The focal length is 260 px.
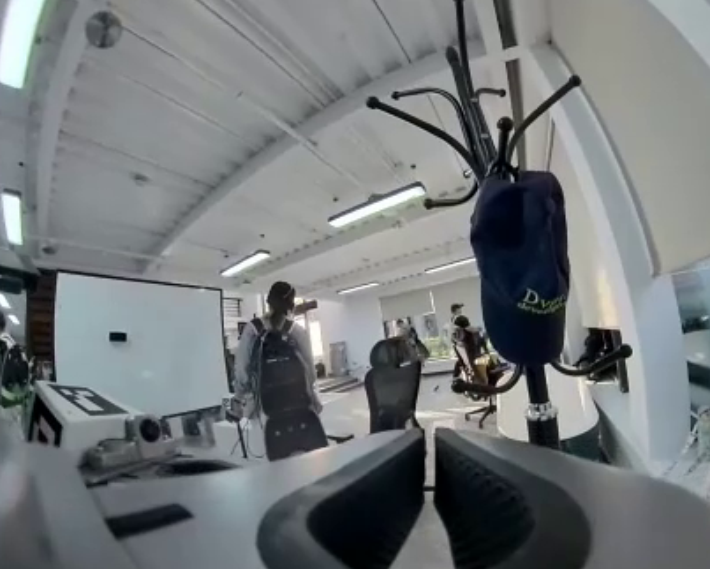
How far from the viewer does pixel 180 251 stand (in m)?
4.100

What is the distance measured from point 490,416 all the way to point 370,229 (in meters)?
2.931

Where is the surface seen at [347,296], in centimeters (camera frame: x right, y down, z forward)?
(-12.7, 21.3, 472.2)

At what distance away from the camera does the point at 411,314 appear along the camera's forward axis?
401.2 centimetres

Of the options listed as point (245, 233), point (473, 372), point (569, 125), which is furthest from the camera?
point (245, 233)

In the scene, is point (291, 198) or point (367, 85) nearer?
point (367, 85)

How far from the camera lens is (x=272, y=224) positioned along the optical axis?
3.793 m

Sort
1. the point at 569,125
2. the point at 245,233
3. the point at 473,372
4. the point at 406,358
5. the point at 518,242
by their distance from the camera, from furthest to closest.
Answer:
the point at 245,233, the point at 473,372, the point at 406,358, the point at 569,125, the point at 518,242

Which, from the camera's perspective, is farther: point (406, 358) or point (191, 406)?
point (191, 406)

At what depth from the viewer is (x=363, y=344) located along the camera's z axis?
445.1 centimetres

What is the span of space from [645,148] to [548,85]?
737mm

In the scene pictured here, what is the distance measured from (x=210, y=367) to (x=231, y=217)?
2.140 m

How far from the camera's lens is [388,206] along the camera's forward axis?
9.249 ft

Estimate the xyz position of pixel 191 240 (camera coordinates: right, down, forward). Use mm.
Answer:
(-2462, -658, 3899)

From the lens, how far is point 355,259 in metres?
4.493

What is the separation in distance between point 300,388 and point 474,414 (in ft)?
7.439

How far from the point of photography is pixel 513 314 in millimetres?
293

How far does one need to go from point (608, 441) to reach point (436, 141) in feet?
9.321

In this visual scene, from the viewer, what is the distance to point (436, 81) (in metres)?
1.503

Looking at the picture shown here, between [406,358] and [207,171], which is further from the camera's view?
[207,171]

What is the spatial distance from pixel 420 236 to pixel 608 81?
10.932 ft

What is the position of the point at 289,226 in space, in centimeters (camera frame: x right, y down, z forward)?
(-94.4, -82.7, 389.7)

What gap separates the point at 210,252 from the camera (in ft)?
14.321
